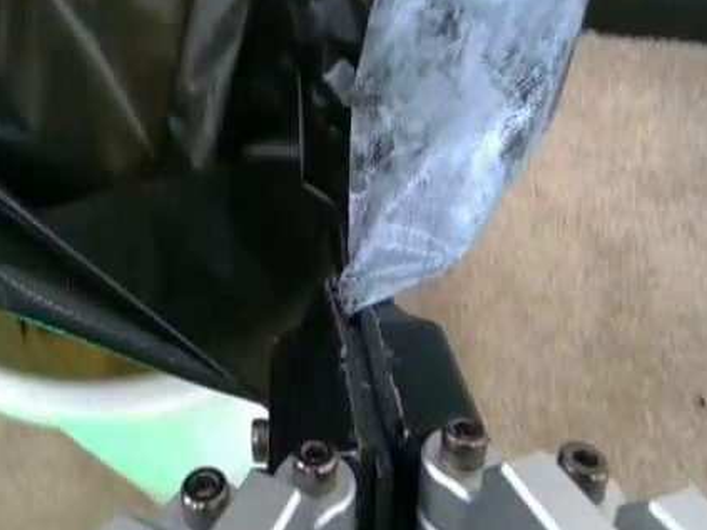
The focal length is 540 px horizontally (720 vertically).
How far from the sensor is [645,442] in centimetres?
46.3

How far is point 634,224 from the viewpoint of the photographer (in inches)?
21.42

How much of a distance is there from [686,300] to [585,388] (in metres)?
0.120

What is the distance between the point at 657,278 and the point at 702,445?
0.116 m

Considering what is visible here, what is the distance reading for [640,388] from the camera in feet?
1.581

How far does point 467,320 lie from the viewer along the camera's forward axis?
491mm

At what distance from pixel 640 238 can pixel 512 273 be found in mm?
127

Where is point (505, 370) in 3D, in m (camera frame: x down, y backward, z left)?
(0.067, -0.476, -0.127)

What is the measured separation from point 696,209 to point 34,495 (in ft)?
2.029

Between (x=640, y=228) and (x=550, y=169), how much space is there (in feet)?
0.293

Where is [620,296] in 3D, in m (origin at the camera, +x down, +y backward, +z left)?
(0.022, -0.514, -0.236)

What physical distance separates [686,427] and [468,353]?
0.176 metres

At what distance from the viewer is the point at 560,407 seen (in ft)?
1.537

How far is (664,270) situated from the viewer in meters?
0.528

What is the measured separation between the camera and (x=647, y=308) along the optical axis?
512 millimetres

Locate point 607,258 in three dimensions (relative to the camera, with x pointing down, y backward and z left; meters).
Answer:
(-0.004, -0.528, -0.230)

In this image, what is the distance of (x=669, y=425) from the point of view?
1.542 feet

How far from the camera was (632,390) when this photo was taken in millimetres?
480
